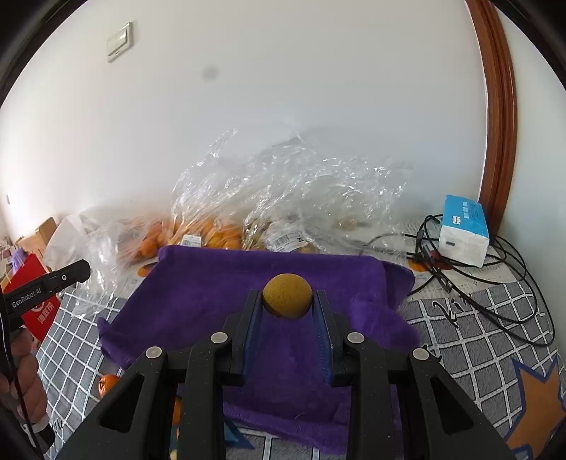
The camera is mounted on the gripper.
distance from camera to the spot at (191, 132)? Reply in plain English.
Estimated at 14.4 inches.
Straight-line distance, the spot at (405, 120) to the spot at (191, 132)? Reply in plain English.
Looks like 16.2 inches.
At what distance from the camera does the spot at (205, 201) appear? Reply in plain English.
Close to 15.2 inches.
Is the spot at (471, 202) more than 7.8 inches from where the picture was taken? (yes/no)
yes
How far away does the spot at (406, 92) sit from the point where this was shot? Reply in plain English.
Around 11.1 inches.
